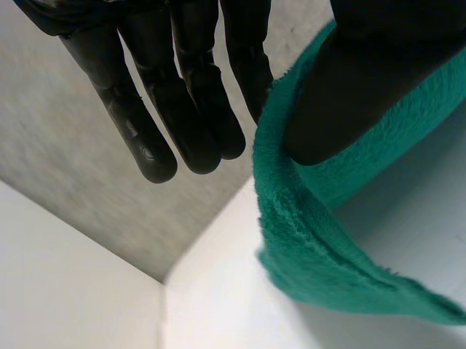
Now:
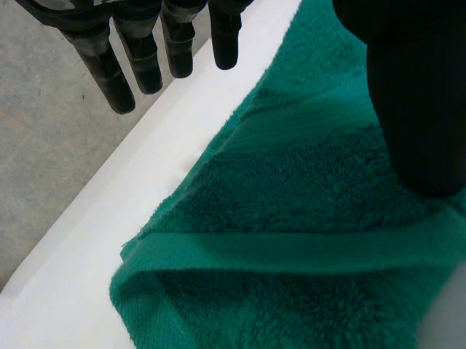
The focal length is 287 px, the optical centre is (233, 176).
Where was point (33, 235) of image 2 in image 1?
[182, 248]
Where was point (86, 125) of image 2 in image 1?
[221, 173]
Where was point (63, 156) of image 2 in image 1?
[205, 195]
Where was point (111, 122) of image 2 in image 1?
[237, 171]
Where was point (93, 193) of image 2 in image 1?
[229, 227]
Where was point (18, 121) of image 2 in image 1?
[181, 172]
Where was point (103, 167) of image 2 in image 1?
[231, 204]
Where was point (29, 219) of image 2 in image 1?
[181, 236]
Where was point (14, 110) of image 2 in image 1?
[179, 165]
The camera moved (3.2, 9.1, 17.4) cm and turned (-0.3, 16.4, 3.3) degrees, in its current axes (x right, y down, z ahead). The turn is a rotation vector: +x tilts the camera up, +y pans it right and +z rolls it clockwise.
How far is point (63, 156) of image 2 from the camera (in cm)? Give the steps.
Match in image 1: (205, 195)
Lens distortion: small
Without the rotation = (205, 195) rotated by (0.3, -16.4, -3.3) degrees = (119, 199)
Parallax in x = 119 - 63 = 56 px
Pixels from centre = 119 - 233 = -114 px
Depth = (focal length * move right - pixels from centre * move ahead) / parallax = (287 * 3.2 - (-114) * 17.4) / 56 = (918.4 - (-1983.6)) / 56 = 2902 / 56 = 51.8 cm
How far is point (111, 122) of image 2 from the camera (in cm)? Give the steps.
Match in image 1: (237, 171)
Lens distortion: small
Without the rotation = (237, 171) rotated by (0.3, -16.4, -3.3) degrees = (153, 171)
Parallax in y = 171 - 122 = 49 px
Pixels from centre = 171 - 176 = -5 px
Depth = (focal length * move down - pixels from centre * move ahead) / parallax = (287 * 9.1 - (-5) * 17.4) / 49 = (2611.7 - (-87)) / 49 = 2698.7 / 49 = 55.1 cm
